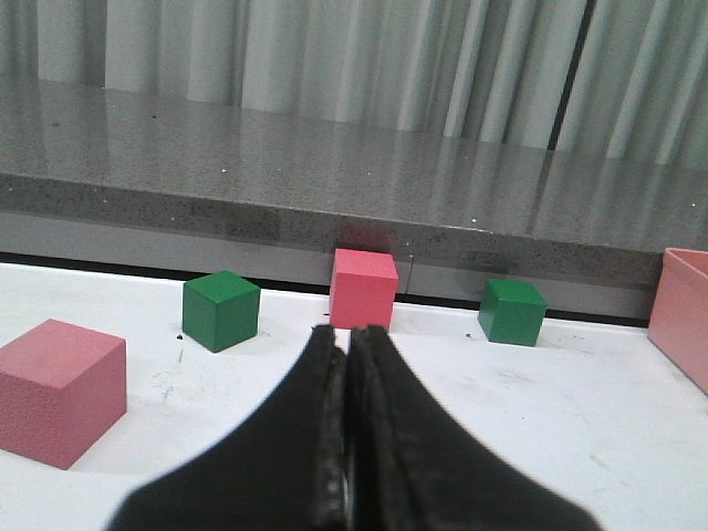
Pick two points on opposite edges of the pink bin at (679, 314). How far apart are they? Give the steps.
Real size ~ 12.3 cm
Opposite edges: (678, 249), (678, 365)
Size in the image = 365 - 249 = 116 px
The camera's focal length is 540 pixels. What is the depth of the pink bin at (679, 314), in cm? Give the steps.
Distance = focal length * real size / size in the image = 540 * 12.3 / 116 = 57.3 cm
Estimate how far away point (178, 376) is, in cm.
42.6
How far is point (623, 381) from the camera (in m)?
0.512
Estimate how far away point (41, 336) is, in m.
0.352
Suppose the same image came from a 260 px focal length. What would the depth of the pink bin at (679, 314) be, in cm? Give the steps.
Distance = focal length * real size / size in the image = 260 * 12.3 / 116 = 27.6 cm
